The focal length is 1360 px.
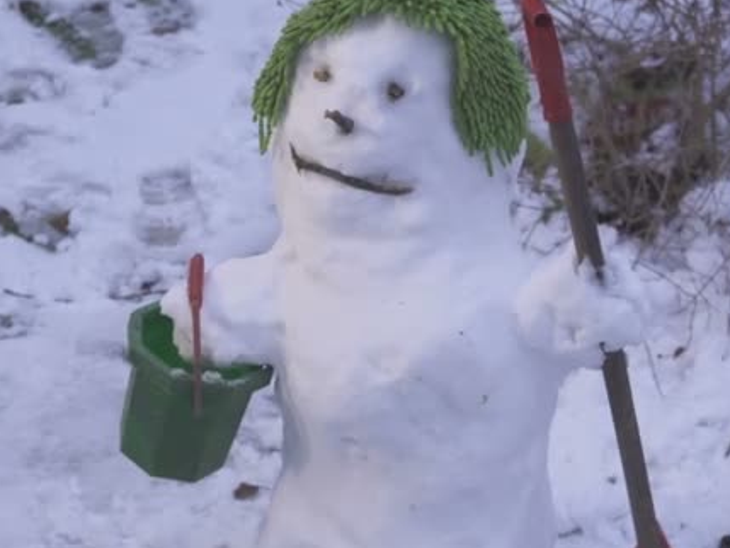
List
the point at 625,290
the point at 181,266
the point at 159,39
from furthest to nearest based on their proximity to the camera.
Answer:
the point at 159,39
the point at 181,266
the point at 625,290

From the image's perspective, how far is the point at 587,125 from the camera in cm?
325

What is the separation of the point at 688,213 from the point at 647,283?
227 mm

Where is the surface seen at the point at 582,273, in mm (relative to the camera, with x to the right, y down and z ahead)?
(263, -1, 1648)

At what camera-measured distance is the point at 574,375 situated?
2.87 metres

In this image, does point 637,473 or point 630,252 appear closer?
point 637,473

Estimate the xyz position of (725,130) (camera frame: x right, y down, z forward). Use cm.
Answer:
(88, -35, 333)

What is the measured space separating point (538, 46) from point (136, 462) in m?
0.85

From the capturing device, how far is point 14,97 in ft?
11.6

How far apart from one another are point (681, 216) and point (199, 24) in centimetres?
147

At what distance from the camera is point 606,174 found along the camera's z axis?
3173 millimetres

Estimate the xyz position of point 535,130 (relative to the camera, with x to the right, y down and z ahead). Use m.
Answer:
(0.42, -0.36, 3.40)

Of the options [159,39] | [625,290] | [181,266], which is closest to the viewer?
[625,290]

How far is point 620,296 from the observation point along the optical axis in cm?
165

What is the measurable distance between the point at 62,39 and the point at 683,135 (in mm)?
1692

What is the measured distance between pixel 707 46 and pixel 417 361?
1.69 meters

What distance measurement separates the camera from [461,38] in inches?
65.5

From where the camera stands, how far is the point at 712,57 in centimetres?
310

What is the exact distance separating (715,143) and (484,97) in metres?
1.64

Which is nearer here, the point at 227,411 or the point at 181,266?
the point at 227,411

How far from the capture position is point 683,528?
2522mm

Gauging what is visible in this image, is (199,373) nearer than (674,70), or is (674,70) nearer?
(199,373)

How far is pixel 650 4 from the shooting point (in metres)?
3.16
